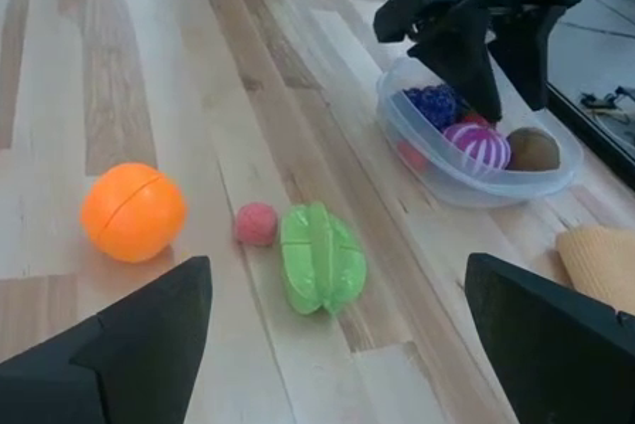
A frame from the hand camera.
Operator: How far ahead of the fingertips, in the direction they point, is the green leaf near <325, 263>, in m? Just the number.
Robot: 0.121
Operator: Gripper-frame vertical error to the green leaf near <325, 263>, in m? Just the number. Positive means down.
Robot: 0.065
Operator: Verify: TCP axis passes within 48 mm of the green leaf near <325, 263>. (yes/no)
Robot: no
